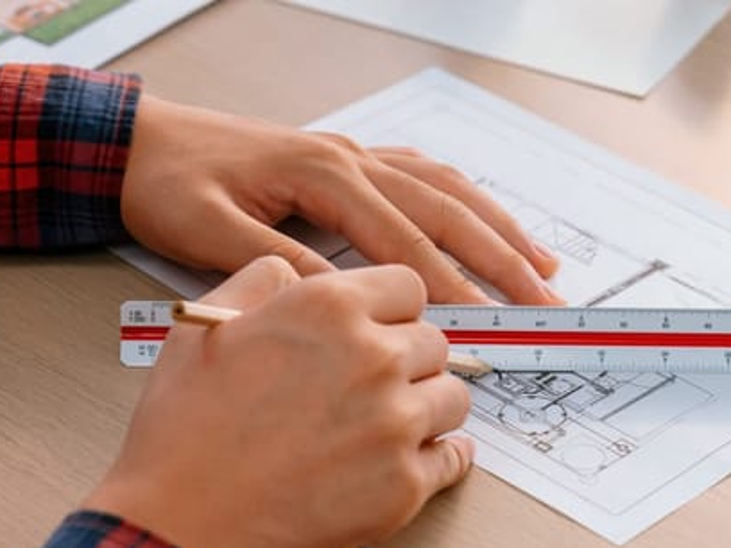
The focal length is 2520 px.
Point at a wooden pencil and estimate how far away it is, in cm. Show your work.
Pixel: (224, 316)
Edge pixels: (174, 308), (490, 369)
Size in pixels = √((490 − 174)² + (369 − 308)²) = 322 px
True size ≈ 11.1 cm
Depth = focal length × true size / size in pixels = 2520 × 11.1 / 322 = 86.9 cm
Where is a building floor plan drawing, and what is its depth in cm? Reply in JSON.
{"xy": [608, 264], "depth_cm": 100.7}
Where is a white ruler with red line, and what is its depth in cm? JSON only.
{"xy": [653, 337], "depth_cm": 95.9}
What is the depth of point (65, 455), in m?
0.903
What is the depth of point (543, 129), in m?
1.089
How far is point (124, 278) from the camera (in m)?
0.994
